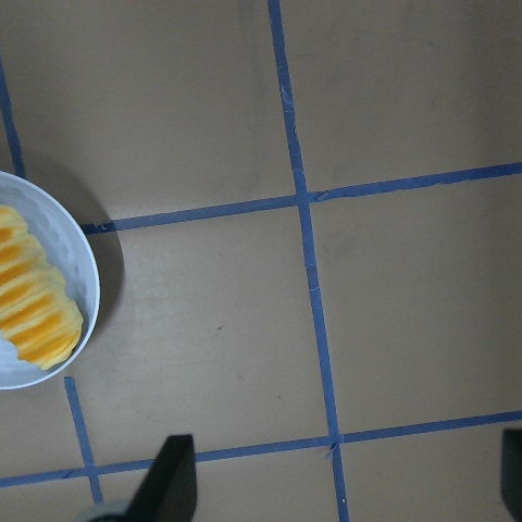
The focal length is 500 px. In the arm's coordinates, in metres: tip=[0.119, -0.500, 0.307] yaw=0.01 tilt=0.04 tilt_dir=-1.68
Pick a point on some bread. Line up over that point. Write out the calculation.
Bread: pixel (17, 286)
Spot straight below the gripper: (323, 279)
Gap right in the picture ≈ -0.260 m
Gap up in the picture ≈ 0.006 m
Picture right, in the arm's axes = (cos(yaw), sin(yaw)) = (cos(0.01), sin(0.01)) = (1.000, 0.010)
Picture up, in the arm's axes = (-sin(yaw), cos(yaw)) = (-0.010, 1.000)
Move = gap right × picture right + gap up × picture up = -0.260 × (1.000, 0.010) + 0.006 × (-0.010, 1.000) = (-0.260, 0.003) m
Target = tip + move = (0.119, -0.500) + (-0.260, 0.003) = (-0.141, -0.497) m
Length of the move = √((-0.260)² + 0.003²) = 0.260 m
Lined up before the move (within 0.02 m)? 0.260 ≥ 0.02, so no
